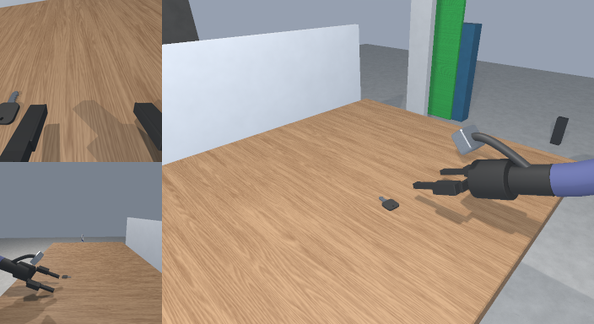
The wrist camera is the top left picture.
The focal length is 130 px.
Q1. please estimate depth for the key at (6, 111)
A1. Its depth is about 0.141 metres.

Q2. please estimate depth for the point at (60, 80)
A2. Its depth is about 0.172 metres.

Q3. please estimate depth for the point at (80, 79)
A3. Its depth is about 0.169 metres.

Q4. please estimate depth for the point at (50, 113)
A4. Its depth is about 0.138 metres.

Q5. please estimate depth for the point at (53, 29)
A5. Its depth is about 0.287 metres.

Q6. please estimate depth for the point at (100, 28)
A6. Its depth is about 0.267 metres.

